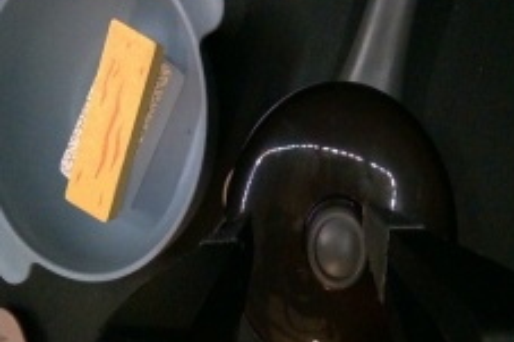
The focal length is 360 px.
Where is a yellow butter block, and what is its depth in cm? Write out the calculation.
Position in the image: (130, 64)
Edge pixels: (87, 114), (142, 129)
Span in the image = √((142 - 87)² + (129 - 114)²) = 57 px
True span ≈ 2.7 cm
Distance from the camera = focal length × true span / span in the image = 360 × 2.7 / 57 = 17.1 cm
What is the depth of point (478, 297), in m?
0.079
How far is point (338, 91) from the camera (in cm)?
15.7
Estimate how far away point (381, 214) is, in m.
0.134
